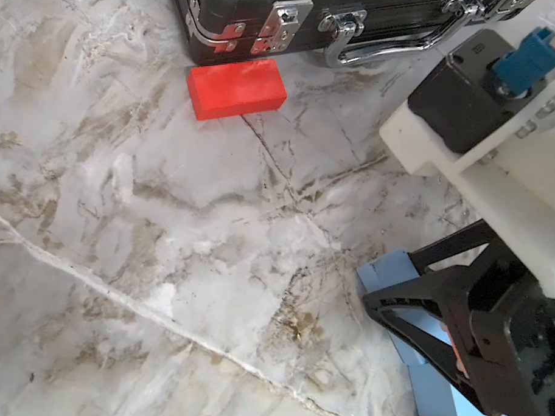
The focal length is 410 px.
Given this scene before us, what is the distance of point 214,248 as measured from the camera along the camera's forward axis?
0.803ft

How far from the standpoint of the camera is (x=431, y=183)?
1.071ft

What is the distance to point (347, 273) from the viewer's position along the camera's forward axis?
276 mm

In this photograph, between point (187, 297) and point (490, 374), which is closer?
point (490, 374)

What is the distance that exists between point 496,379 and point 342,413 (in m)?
0.088

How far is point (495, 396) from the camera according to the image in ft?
0.644

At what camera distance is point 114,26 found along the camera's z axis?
0.263 m

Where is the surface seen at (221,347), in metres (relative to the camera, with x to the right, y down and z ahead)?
(-0.033, 0.074, 0.229)

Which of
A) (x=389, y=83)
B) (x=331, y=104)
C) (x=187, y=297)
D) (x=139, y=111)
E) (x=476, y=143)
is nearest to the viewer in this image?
(x=476, y=143)

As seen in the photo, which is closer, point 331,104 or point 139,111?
point 139,111

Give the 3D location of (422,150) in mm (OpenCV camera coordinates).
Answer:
(56, -22, 188)

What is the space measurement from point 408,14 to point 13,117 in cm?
27.2

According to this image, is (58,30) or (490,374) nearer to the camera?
(490,374)

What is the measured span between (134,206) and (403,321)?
16.6 centimetres

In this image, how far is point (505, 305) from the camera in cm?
18.1

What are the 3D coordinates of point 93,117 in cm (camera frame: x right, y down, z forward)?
(-11.5, -5.3, 23.9)

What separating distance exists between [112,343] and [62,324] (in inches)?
1.10

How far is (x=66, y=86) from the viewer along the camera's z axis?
237mm

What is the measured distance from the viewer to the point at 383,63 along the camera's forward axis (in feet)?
1.137

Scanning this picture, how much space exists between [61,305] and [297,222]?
0.151m

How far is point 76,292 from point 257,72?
0.574 feet

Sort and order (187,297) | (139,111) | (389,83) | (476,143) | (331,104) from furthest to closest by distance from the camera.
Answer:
1. (389,83)
2. (331,104)
3. (139,111)
4. (187,297)
5. (476,143)

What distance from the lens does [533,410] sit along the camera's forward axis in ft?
0.596
